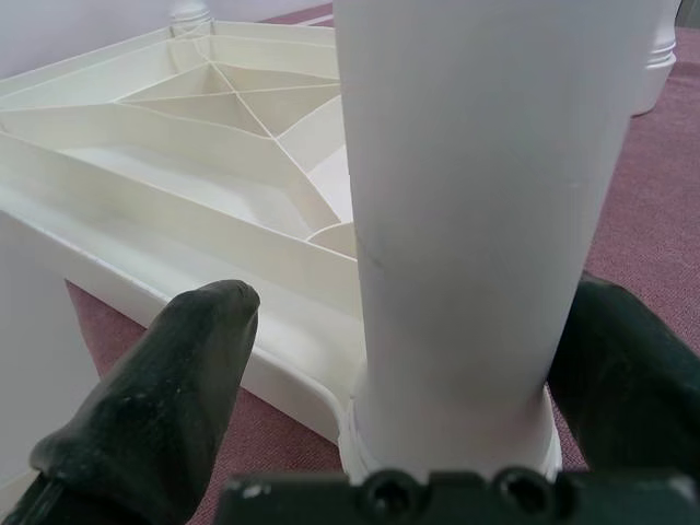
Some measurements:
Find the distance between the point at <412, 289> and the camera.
Approximately 65 mm
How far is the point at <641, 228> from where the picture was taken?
Approximately 207 mm
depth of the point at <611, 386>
Approximately 67 mm
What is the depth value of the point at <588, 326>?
Approximately 72 mm
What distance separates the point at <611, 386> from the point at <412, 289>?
Approximately 34 mm
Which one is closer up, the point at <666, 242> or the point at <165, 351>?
The point at <165, 351>
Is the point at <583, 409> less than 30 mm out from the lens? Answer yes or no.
No
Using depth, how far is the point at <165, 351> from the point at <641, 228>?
Approximately 218 mm
